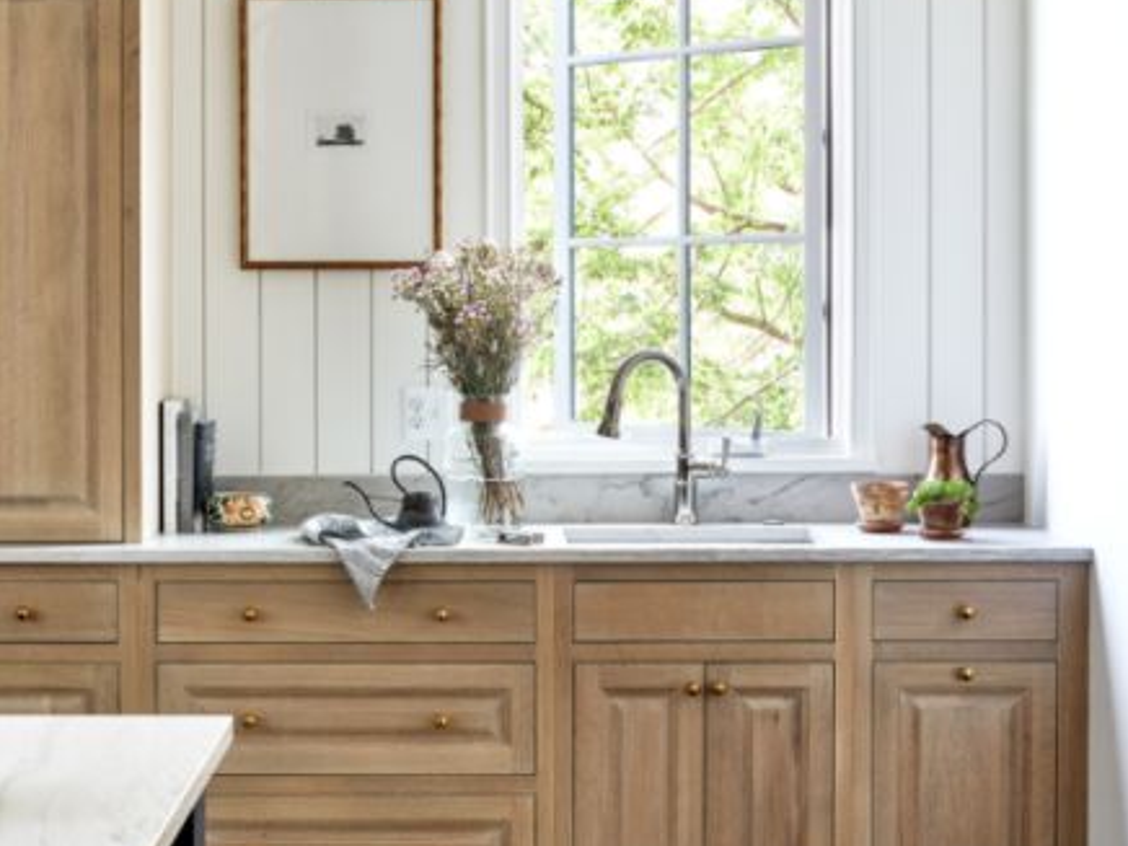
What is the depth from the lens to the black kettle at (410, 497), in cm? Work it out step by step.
Edge pixels: (345, 487), (446, 487)
Real size across the line of sight ≈ 18.9 cm
Apparent size = 446 - 345 = 101 px
Focal length ≈ 2190 px
Distance = focal length · real size / apparent size = 2190 · 18.9 / 101 = 409.8 cm
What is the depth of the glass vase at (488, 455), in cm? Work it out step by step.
Edge pixels: (476, 397), (501, 530)
Real size across the line of sight ≈ 25.9 cm
Apparent size = √((501 - 476)² + (530 - 397)²) = 135 px
Distance = focal length · real size / apparent size = 2190 · 25.9 / 135 = 420.2 cm
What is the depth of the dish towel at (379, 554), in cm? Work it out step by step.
Edge pixels: (298, 535), (462, 535)
Real size across the line of sight ≈ 29.6 cm
Apparent size = 462 - 298 = 164 px
Distance = focal length · real size / apparent size = 2190 · 29.6 / 164 = 395.3 cm
